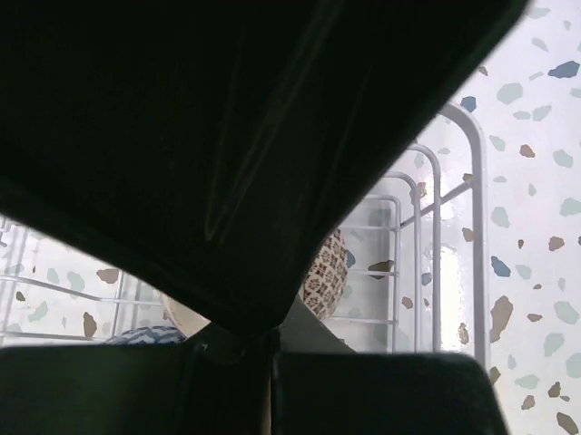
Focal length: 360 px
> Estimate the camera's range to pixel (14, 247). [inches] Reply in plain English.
Seen from the camera, pixel (14, 247) lies at a depth of 11.5 in.
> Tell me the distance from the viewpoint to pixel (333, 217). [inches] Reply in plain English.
The estimated depth of pixel (333, 217) from the camera is 2.5 in.
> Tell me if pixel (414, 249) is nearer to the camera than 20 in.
Yes.
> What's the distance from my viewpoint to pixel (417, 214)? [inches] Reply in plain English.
Seen from the camera, pixel (417, 214) lies at a depth of 9.3 in.
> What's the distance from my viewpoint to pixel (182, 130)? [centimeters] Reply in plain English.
The distance from the camera to pixel (182, 130) is 4.3 cm.
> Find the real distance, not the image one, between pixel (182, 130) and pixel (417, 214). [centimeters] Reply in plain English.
Measured in 3D, the distance from pixel (182, 130) to pixel (417, 214) is 21.5 cm.
